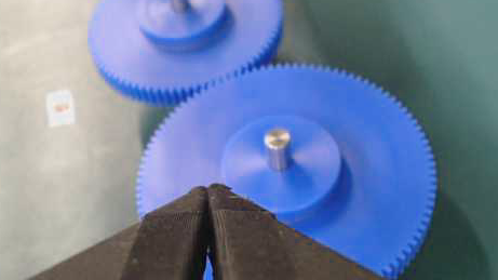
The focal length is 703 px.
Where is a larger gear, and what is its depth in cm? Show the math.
Pixel: (366, 188)
Edge pixels: (161, 124), (436, 191)
Size in pixels = √((436 - 161)² + (191 - 124)²) = 283 px
Real size ≈ 14.1 cm
Depth = focal length × real size / size in pixels = 703 × 14.1 / 283 = 35.0 cm
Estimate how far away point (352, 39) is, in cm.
45.1
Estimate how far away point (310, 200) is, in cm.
31.9
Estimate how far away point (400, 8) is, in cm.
46.2
